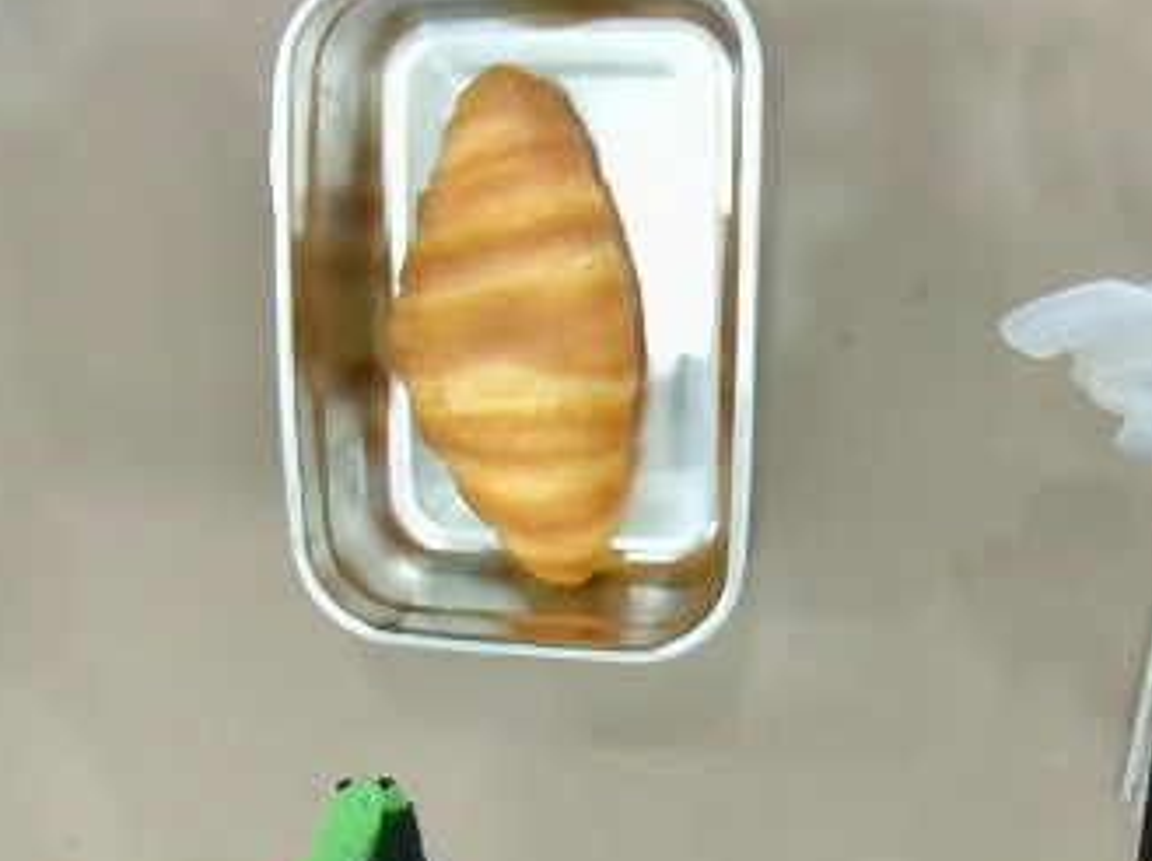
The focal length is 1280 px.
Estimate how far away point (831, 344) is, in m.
0.37
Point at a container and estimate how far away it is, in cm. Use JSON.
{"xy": [646, 36], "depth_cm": 35.1}
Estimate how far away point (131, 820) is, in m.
0.44
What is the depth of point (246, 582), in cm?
40.5
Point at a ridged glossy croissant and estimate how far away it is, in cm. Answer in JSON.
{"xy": [516, 327], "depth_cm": 32.8}
